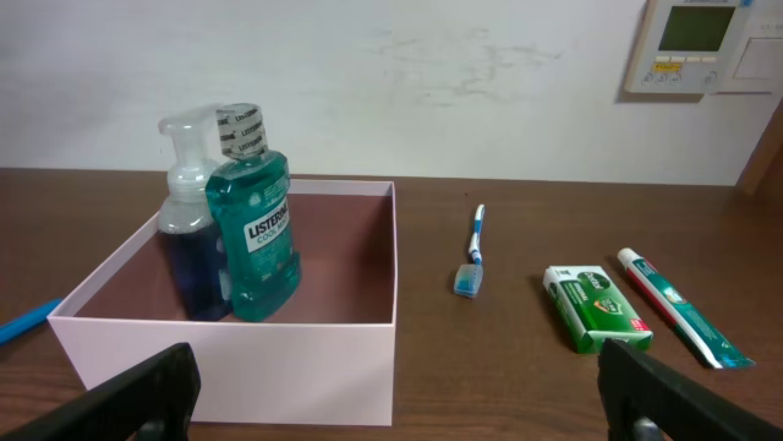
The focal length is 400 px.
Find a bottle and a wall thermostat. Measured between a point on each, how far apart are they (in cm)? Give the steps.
Bottle: pixel (248, 184), depth ≈ 28.5 cm
Wall thermostat: pixel (691, 28), depth ≈ 50.5 cm
Difference in the image plane ≈ 53.8 cm
Depth difference = 50.5 - 28.5 = 22.0 cm
Distance = √(difference in the image plane² + depth difference²) = √(53.8² + 22.0²) = 58.1 cm
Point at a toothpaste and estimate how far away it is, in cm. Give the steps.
Location: (700, 335)
Edge pixels: (618, 256), (734, 366)
Size in the image = √((734 - 618)² + (366 - 256)²) = 160 px
Real size ≈ 13.7 cm
Depth = focal length × real size / size in the image = 400 × 13.7 / 160 = 34.2 cm
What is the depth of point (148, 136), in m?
0.605
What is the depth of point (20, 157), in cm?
62.5
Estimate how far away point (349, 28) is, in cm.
52.8
